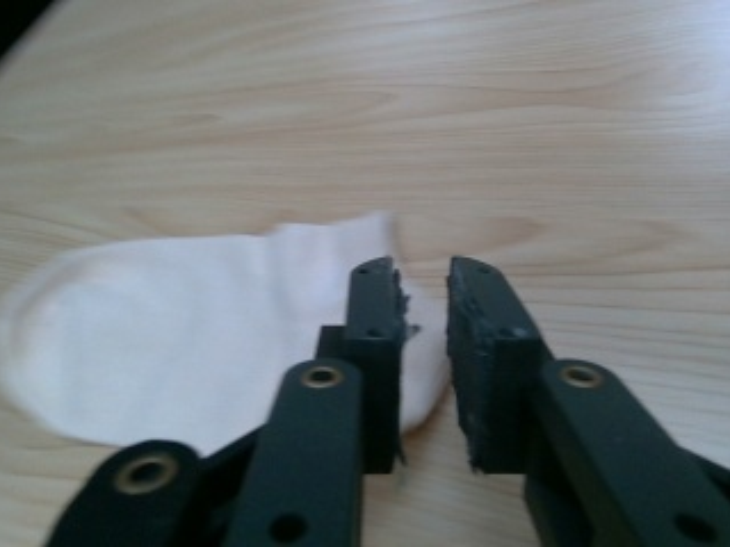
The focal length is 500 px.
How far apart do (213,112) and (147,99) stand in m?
0.07

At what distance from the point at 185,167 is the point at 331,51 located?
0.295 ft

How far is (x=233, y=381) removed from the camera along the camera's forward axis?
0.16m

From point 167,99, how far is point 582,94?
0.22 m

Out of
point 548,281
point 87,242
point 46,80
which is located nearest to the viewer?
point 548,281

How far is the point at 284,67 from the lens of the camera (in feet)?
0.82

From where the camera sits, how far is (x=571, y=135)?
15.8 cm

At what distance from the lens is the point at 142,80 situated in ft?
1.01

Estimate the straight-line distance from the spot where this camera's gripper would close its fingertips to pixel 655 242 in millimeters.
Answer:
69

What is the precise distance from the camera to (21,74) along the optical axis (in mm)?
405

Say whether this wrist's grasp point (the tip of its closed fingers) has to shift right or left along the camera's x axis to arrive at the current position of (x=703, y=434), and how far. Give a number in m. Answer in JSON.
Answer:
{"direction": "right", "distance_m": 0.060}

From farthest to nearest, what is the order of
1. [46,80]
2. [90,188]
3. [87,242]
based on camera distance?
[46,80]
[90,188]
[87,242]

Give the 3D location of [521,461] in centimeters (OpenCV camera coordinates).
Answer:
(2.3, 2.8, 7.3)

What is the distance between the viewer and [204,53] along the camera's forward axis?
0.967ft

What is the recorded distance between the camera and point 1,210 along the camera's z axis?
0.29 metres

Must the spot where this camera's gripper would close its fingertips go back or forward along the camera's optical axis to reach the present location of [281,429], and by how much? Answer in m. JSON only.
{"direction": "back", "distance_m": 0.052}

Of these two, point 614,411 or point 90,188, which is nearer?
point 614,411

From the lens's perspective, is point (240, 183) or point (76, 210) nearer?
point (240, 183)

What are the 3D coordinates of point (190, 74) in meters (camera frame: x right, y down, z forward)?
(-0.100, -0.115, 0.288)

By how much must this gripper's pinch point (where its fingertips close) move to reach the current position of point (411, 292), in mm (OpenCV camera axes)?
(2, 0, 40)

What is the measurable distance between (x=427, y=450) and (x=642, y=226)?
84 millimetres

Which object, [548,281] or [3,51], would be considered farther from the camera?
[3,51]

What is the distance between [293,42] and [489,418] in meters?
0.24

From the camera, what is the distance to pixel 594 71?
168mm

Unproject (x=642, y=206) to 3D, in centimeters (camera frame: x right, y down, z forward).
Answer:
(7.8, -1.9, 13.6)

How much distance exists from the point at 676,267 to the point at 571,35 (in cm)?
10.5

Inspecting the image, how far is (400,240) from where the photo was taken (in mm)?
164
